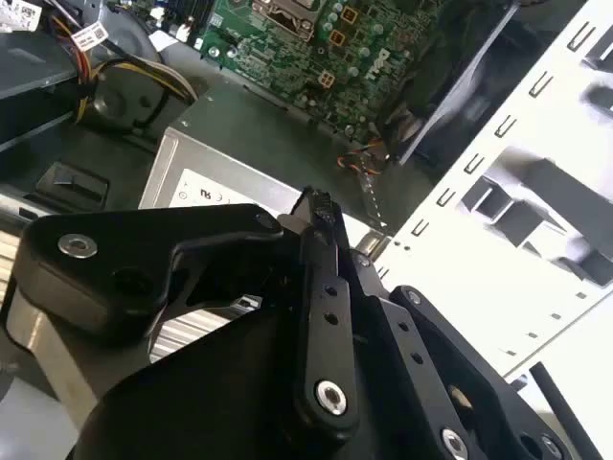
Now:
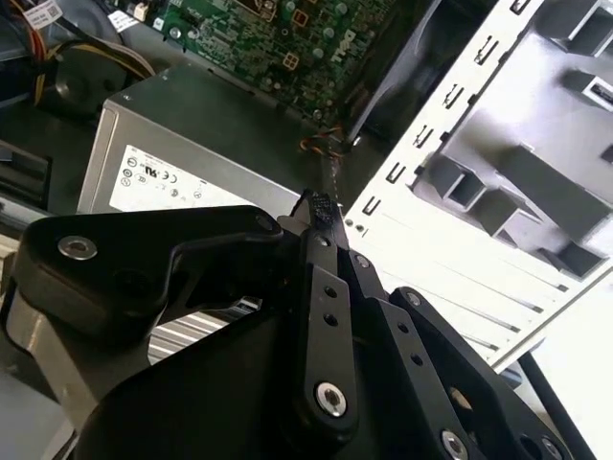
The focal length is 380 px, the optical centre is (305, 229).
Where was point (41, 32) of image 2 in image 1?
[87, 53]
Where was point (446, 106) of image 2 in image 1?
[499, 136]
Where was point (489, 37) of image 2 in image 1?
[545, 72]
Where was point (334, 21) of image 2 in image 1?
[369, 40]
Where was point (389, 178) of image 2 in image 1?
[439, 202]
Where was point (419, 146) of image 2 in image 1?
[469, 172]
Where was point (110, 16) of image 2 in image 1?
[151, 36]
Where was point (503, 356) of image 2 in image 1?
[520, 361]
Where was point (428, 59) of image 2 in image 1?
[480, 90]
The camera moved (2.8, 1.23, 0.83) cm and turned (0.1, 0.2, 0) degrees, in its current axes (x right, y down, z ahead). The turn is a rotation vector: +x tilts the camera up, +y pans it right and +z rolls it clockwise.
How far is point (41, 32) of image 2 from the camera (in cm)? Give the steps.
In image 1: (87, 53)
Lens distortion: small
Without the rotation = (87, 53) rotated by (-0.1, -0.2, 0) degrees = (85, 53)
Shift in x = 85 − 41 = 44 px
Pixels from centre = 85 − 305 = -220 px
Depth = (focal length × move right − pixels from centre × move ahead) / shift = (380 × 2.8 − (-220) × 0.83) / 44 = (1064 − (-182.6)) / 44 = 1246.6 / 44 = 28.3 cm
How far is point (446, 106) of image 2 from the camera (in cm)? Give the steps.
In image 1: (499, 136)
Lens distortion: small
Without the rotation = (499, 136) rotated by (-0.1, -0.2, 0) degrees = (497, 137)
Shift in x = 497 − 446 = 51 px
Pixels from centre = 497 − 305 = 192 px
Depth = (focal length × move right − pixels from centre × move ahead) / shift = (380 × 2.8 − 192 × 0.83) / 51 = (1064 − 159.36) / 51 = 904.64 / 51 = 17.7 cm
